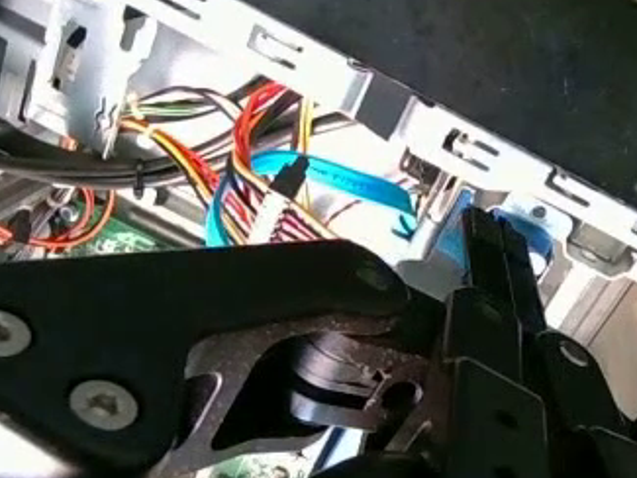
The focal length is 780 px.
The surface at (410, 57) lies at roughly sixteen centimetres from the camera.
Of the surface at (571, 222) and the surface at (608, 408), the camera is farther from the surface at (571, 222).
From the look of it, the surface at (628, 181) is sixteen centimetres from the camera.
The distance between the lens and the surface at (512, 269) is sixteen centimetres.
